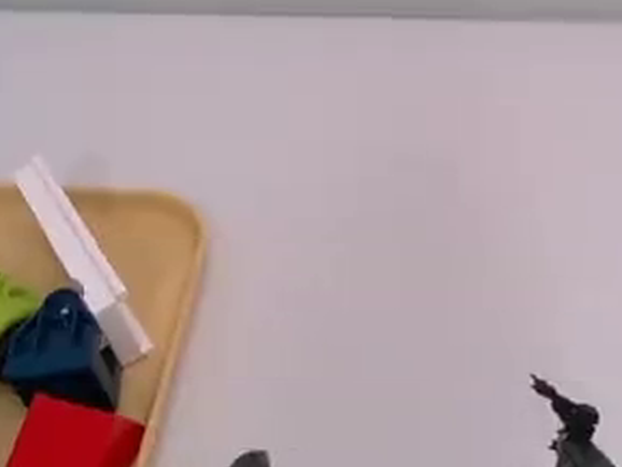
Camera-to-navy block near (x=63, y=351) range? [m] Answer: around 0.323 metres
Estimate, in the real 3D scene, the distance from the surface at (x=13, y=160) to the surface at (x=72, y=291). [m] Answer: around 0.143 metres
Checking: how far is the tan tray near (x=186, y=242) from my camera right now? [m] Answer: around 0.402 metres
